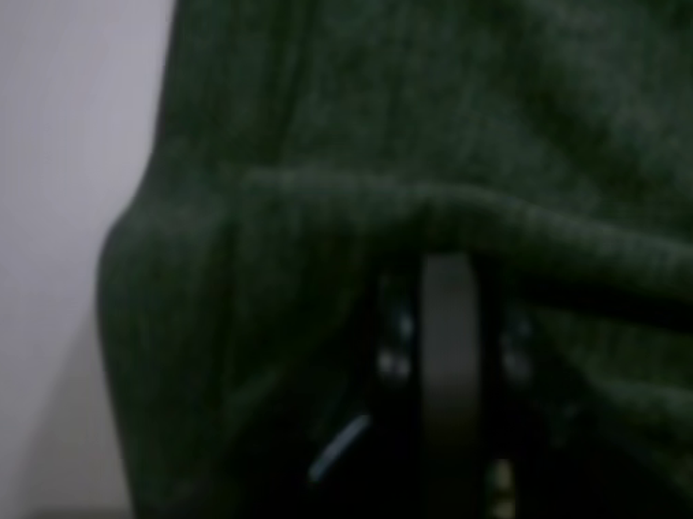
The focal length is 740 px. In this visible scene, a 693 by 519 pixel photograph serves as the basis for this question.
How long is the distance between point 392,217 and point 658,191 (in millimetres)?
54

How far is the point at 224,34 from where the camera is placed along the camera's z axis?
0.502 feet

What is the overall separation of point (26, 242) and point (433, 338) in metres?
0.081

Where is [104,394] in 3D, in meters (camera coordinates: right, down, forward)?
(-0.041, 0.024, 0.132)

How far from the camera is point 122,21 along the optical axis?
5.89 inches

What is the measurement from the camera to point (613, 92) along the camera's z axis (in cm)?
14.8

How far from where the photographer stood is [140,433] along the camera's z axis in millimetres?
130

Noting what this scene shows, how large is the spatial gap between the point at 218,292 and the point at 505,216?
0.052 meters

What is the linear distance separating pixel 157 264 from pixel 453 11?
7.8 centimetres

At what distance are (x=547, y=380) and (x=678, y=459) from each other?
0.059 meters

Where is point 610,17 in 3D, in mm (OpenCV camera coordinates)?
(55, -50, 154)

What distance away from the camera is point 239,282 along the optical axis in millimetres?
132

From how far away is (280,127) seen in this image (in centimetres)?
15.2

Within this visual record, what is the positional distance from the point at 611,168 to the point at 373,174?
0.047m

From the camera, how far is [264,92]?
0.500 ft

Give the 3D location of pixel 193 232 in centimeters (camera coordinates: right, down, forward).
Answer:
(-2.6, -0.4, 13.4)

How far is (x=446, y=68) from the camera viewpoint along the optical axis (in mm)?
154

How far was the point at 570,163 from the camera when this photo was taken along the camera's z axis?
146 millimetres
